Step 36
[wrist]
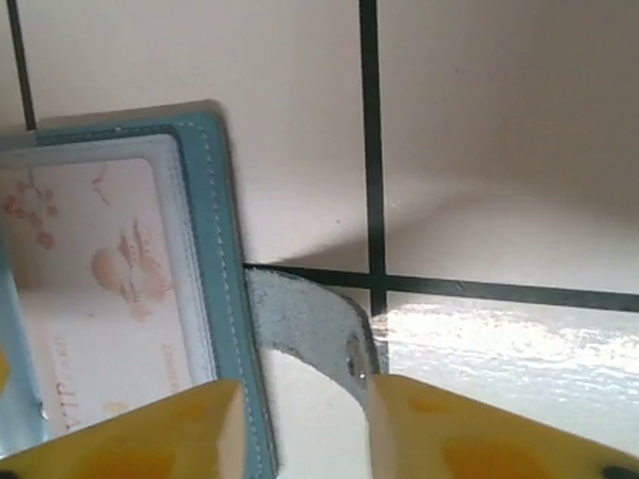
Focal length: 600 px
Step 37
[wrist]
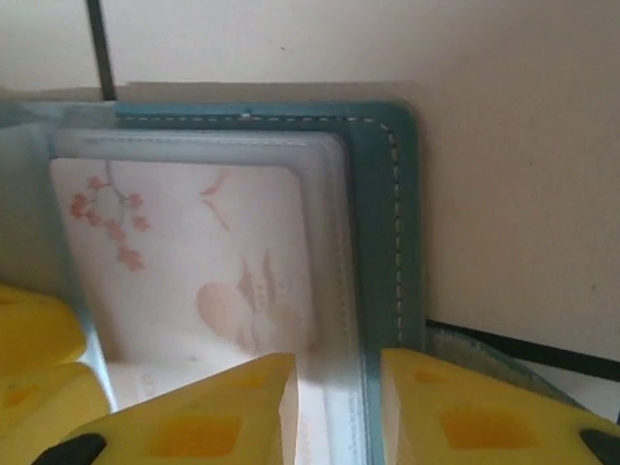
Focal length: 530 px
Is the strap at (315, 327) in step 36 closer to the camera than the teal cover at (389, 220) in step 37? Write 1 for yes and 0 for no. 0
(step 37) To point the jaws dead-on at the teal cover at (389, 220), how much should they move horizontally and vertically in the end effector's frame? right: 0.8cm, then up: 2.8cm
